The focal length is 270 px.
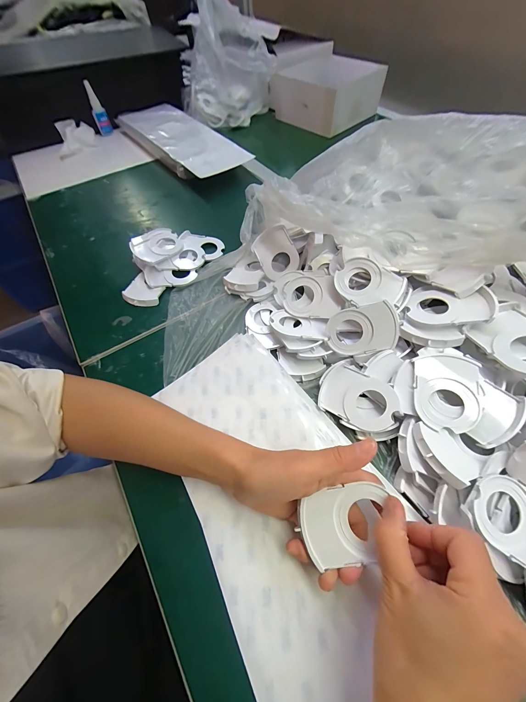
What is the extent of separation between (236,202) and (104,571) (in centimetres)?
65.1

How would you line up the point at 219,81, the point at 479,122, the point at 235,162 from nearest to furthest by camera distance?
the point at 479,122 < the point at 235,162 < the point at 219,81

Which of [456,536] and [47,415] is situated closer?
[456,536]

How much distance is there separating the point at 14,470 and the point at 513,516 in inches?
15.68

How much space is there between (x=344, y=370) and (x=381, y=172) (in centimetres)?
27.9

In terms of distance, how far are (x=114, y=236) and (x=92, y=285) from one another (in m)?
0.133

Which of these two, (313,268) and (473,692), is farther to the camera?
(313,268)

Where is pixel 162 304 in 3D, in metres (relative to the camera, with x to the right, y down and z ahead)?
(-0.151, -0.069, 0.403)

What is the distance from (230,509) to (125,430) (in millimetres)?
123

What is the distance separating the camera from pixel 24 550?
0.209 metres

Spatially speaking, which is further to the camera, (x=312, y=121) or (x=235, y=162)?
(x=312, y=121)

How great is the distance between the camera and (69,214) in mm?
545

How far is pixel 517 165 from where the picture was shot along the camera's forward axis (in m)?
0.338

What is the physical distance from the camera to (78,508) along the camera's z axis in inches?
11.42

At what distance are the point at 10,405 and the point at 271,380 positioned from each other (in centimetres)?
23.7

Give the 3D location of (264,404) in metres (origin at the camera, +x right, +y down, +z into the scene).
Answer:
(0.001, 0.061, 0.305)

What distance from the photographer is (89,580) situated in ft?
0.828

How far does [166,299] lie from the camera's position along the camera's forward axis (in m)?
0.408

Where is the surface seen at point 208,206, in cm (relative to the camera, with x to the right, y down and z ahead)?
(-12.1, -31.8, 59.2)

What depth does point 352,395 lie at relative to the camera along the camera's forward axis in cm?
29.4

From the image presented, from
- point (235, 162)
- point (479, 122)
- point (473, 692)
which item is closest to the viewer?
point (473, 692)

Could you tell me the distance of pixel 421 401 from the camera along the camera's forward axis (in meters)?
0.264

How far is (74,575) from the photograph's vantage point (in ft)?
0.794
